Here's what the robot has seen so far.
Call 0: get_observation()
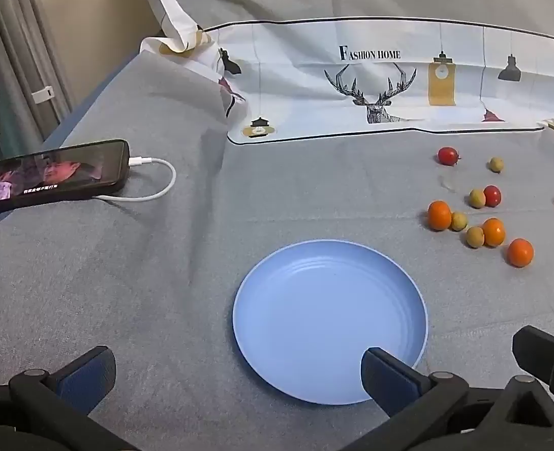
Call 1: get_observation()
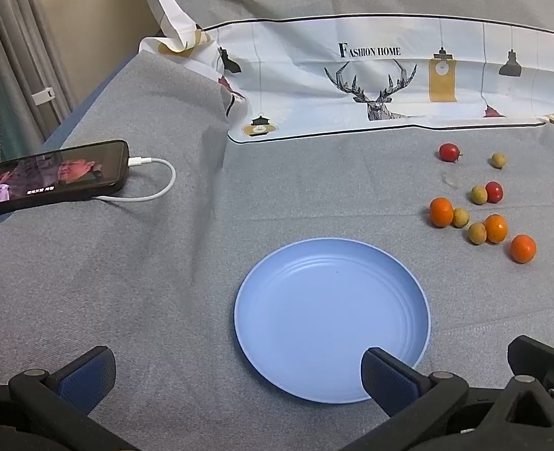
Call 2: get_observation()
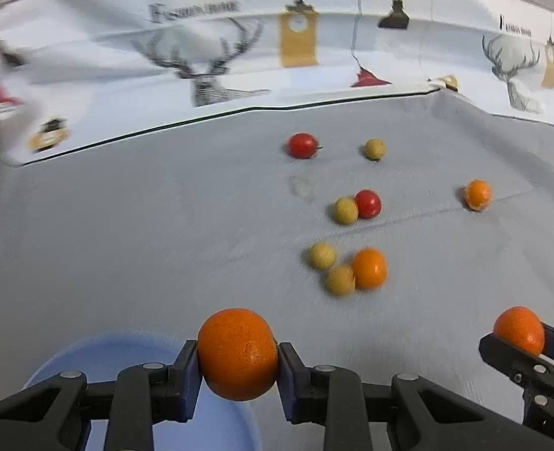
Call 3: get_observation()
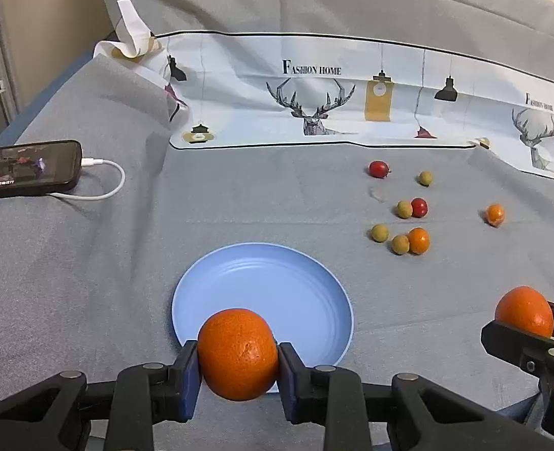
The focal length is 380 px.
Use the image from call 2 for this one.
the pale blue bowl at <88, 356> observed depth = 25.9 centimetres
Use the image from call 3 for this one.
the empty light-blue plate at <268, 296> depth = 43.4 centimetres
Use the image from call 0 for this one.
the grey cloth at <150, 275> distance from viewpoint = 32.8 centimetres
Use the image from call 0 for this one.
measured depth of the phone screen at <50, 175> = 30.8 centimetres
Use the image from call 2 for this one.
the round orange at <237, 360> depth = 12.3 centimetres
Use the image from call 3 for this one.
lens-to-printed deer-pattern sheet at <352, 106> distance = 78.7 centimetres
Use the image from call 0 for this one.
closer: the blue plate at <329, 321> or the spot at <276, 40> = the blue plate at <329, 321>
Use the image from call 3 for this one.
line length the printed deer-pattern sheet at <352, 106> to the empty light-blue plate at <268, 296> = 52.2 centimetres
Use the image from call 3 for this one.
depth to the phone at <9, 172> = 29.6 centimetres
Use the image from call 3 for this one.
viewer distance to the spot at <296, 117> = 77.4 centimetres
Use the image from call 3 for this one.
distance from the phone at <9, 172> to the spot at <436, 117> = 83.6 centimetres
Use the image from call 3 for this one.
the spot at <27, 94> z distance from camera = 87.3 centimetres
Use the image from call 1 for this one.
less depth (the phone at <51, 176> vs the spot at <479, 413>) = the spot at <479, 413>
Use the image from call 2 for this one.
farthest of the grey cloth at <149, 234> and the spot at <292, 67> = the spot at <292, 67>
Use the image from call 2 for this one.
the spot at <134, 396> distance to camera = 7.8 centimetres
